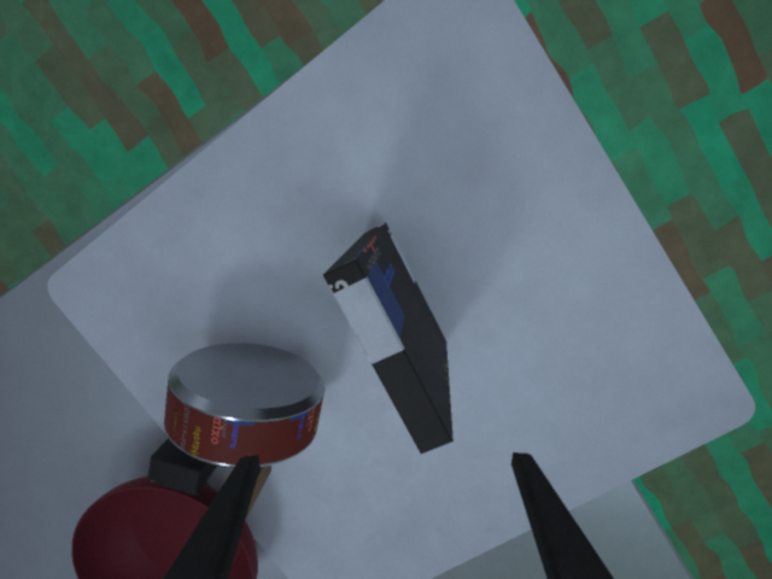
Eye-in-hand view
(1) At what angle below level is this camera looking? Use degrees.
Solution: 75
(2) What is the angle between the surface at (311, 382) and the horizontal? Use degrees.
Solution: 90
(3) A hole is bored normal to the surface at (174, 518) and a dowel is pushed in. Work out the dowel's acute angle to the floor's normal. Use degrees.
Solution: 0
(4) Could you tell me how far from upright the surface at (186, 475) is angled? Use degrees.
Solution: 89
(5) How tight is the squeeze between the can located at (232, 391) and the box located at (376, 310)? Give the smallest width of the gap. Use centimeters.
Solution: 5.6
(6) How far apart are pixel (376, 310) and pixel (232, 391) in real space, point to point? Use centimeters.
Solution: 11.1
